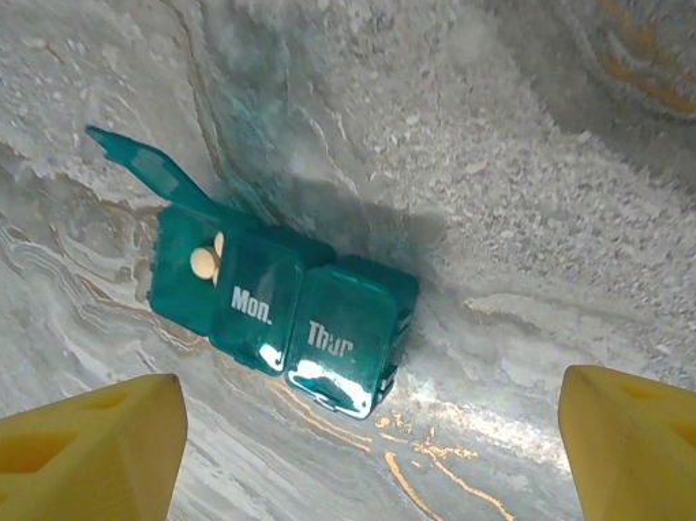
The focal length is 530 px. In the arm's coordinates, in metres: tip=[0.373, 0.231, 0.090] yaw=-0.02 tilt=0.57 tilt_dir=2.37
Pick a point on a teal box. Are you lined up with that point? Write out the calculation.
Teal box: at (356, 303)
Spot straight below the gripper: (471, 299)
Gap right in the picture ≈ -0.025 m
Gap up in the picture ≈ 0.002 m
Picture right, in the arm's axes = (cos(yaw), sin(yaw)) = (cos(-0.02), sin(-0.02)) = (1.000, -0.020)
Picture up, in the arm's axes = (-sin(yaw), cos(yaw)) = (0.020, 1.000)
Move = gap right × picture right + gap up × picture up = -0.025 × (1.000, -0.020) + 0.002 × (0.020, 1.000) = (-0.025, 0.003) m
New position = tip + move = (0.373, 0.231) + (-0.025, 0.003) = (0.348, 0.234) m
Length of the move = √((-0.025)² + 0.003²) = 0.025 m
Lined up (within 0.02 m)? 0.025 ≥ 0.02, so no
